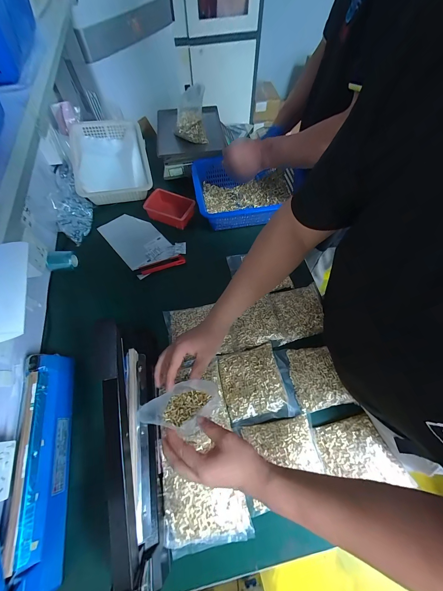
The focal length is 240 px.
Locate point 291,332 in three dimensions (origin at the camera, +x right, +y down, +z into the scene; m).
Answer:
(0.178, 0.095, 0.617)

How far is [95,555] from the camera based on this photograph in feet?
1.561

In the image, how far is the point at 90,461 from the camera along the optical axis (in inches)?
23.02

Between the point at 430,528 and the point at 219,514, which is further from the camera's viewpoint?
the point at 219,514

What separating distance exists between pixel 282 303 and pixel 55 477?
0.610 m

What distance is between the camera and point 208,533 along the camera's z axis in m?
0.423

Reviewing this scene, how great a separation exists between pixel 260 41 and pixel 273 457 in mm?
2129

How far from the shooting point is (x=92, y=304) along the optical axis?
75.9cm

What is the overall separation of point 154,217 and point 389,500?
2.692 ft

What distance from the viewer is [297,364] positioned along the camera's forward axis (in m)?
0.583

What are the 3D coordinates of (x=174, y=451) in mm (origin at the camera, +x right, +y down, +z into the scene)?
(-75, 247, 381)

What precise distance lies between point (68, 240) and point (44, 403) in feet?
1.634

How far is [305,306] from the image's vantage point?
63.6cm

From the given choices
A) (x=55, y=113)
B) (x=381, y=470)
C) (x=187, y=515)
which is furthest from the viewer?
(x=55, y=113)

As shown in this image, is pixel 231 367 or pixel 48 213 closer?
pixel 231 367

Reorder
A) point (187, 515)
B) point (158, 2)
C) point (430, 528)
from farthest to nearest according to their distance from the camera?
point (158, 2) → point (187, 515) → point (430, 528)

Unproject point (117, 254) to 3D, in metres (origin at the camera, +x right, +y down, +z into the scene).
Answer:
(-0.321, -0.127, 0.743)

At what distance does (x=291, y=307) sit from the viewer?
64.1 cm

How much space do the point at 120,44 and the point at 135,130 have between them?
1.031 ft

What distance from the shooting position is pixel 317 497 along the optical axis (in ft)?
0.989

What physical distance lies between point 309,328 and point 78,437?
0.638 m

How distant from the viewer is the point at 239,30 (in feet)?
4.741
